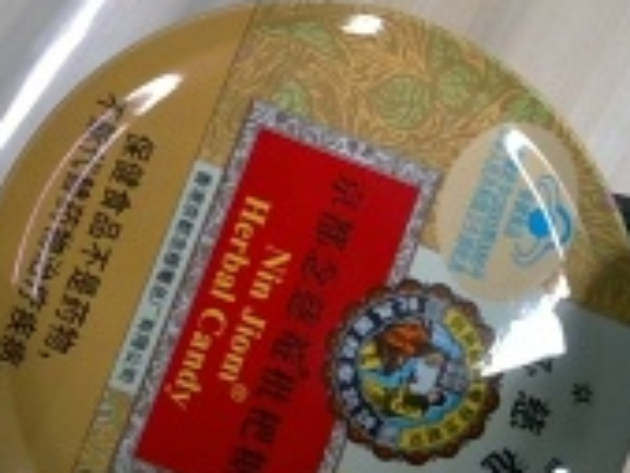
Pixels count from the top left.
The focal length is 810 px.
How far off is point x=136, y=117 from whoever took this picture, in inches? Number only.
3

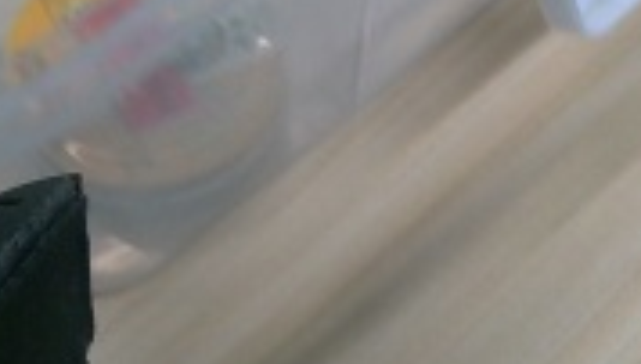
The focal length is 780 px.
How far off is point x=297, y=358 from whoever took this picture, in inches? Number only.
8

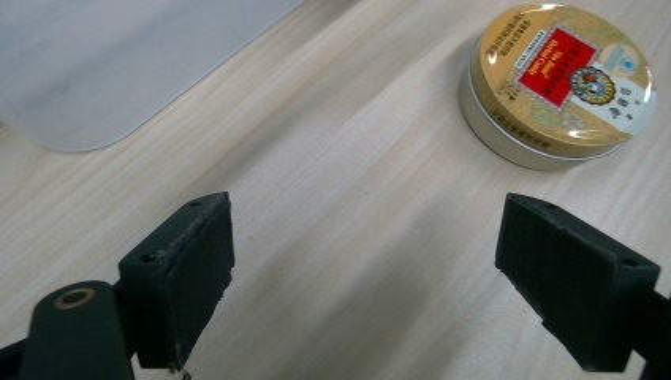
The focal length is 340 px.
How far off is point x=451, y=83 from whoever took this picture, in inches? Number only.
6

